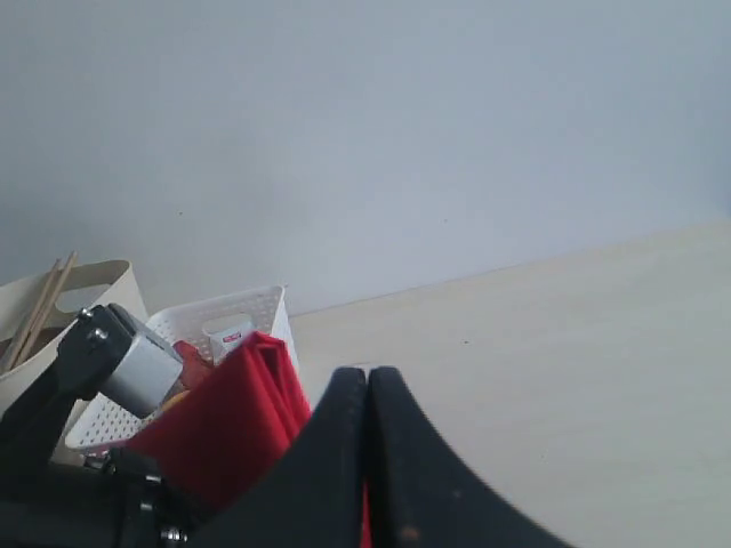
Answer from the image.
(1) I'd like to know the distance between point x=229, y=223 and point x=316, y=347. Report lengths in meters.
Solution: roughly 0.179 m
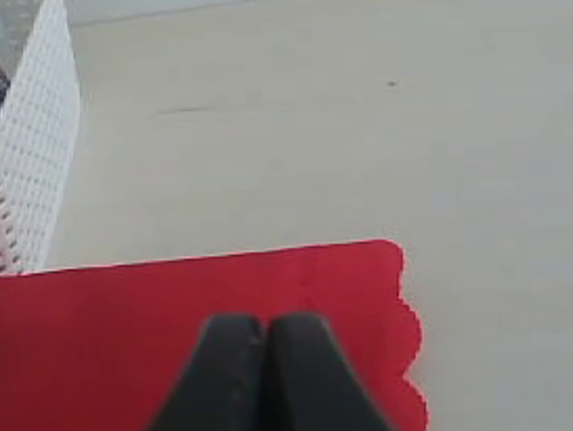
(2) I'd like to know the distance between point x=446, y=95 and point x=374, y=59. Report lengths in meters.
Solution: roughly 0.060 m
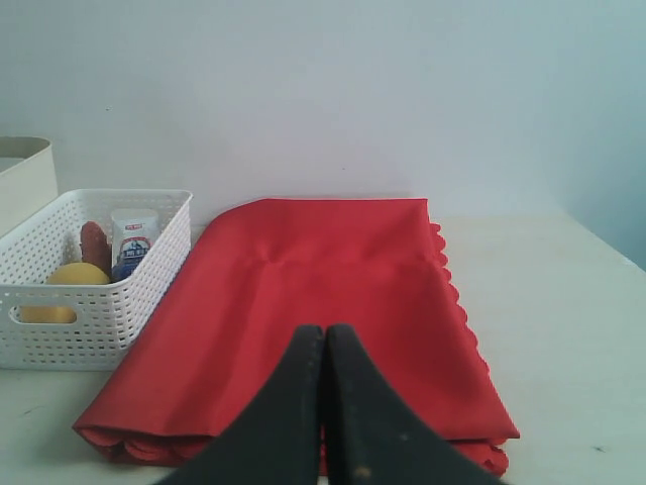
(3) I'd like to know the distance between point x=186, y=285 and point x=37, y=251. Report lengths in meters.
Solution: roughly 0.150 m
